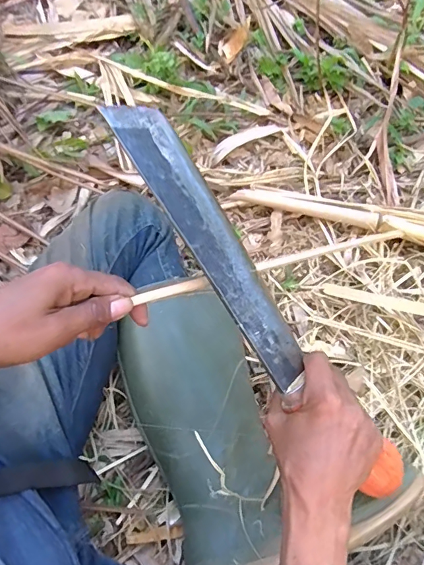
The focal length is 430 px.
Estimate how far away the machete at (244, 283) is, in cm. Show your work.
Edge pixels: (119, 107), (388, 494)
True size ≈ 37.6 cm
Size in pixels = sqrt((388 - 119)^2 + (494 - 107)^2) = 471 px
Distance from the camera = focal length * true size / size in pixels = 430 * 37.6 / 471 = 34.3 cm
